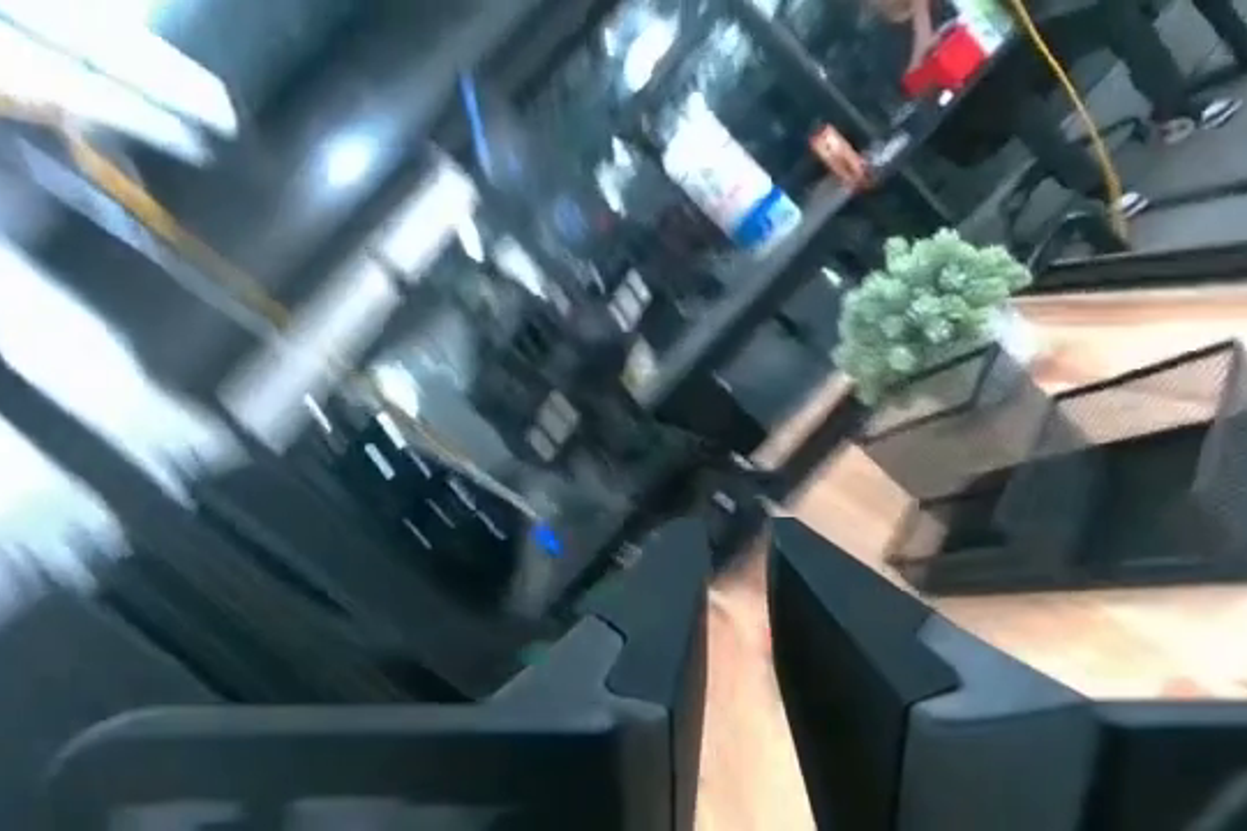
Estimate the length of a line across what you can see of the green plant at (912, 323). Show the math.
Real span ≈ 13.7 cm
Edge pixels: (860, 394), (970, 246)
Span in pixels = sqrt((970 - 860)^2 + (394 - 246)^2) = 184 px
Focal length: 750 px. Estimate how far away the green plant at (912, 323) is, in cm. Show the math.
Depth = focal length * real span / span in pixels = 750 * 13.7 / 184 = 55.8 cm
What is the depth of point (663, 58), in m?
3.660
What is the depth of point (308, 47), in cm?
334.1
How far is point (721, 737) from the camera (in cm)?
54.2
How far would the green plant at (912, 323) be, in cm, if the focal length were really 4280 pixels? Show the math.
Depth = focal length * real span / span in pixels = 4280 * 13.7 / 184 = 318.7 cm
